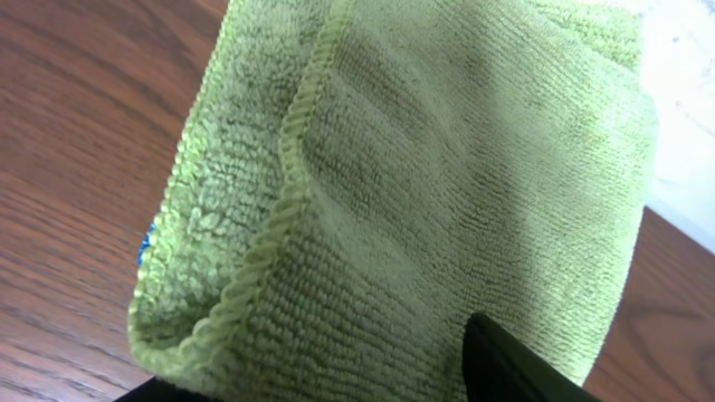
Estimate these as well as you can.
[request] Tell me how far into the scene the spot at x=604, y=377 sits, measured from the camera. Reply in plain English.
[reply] Around 0.269 metres.
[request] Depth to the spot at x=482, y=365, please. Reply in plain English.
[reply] Maybe 0.081 metres.
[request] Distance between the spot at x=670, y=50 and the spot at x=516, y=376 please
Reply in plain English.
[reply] Around 0.284 metres, point to point.
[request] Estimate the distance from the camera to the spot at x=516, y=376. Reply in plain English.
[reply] 0.064 metres, roughly.
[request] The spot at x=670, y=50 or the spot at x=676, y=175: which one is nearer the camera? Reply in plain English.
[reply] That's the spot at x=670, y=50.
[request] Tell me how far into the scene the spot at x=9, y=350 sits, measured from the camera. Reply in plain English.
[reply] 0.160 metres from the camera.
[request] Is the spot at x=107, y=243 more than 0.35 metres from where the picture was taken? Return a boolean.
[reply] false
